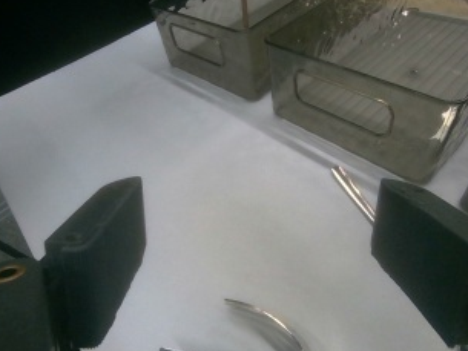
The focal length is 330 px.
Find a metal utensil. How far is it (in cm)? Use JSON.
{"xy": [269, 322], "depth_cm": 20.0}
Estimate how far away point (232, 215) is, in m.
0.256
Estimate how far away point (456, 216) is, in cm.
7.5
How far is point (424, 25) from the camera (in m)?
0.385
